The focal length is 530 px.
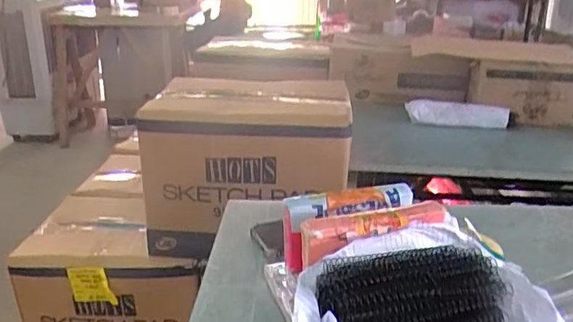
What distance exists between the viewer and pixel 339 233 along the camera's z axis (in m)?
0.535

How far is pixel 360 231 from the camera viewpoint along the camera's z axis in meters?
0.543

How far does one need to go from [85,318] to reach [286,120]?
0.759m

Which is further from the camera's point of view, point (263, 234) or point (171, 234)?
point (171, 234)

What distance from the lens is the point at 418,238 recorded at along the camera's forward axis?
0.561 metres

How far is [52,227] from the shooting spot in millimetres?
1600

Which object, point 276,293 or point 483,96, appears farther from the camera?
point 483,96

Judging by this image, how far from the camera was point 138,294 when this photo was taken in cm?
134.6

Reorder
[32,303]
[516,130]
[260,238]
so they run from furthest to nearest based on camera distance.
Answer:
[516,130]
[32,303]
[260,238]

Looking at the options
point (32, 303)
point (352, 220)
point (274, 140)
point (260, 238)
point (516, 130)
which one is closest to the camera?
point (352, 220)

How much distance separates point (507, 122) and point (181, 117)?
1108 mm

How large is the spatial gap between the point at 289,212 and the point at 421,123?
1349mm

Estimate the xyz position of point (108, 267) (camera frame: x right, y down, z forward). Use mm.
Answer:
(-455, 273, 1355)

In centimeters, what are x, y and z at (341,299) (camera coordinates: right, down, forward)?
(4.9, 12.2, 46.5)

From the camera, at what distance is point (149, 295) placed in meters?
1.350

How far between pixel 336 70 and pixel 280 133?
103.9 cm

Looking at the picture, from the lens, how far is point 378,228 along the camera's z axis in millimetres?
547

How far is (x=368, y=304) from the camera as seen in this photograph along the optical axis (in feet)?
1.543

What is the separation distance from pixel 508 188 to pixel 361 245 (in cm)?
119.6

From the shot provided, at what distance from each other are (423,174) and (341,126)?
310 mm

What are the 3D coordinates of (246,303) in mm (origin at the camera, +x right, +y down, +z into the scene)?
(-45, 161, 599)

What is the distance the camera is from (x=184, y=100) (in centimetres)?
147.7

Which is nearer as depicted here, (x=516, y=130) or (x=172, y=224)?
(x=172, y=224)
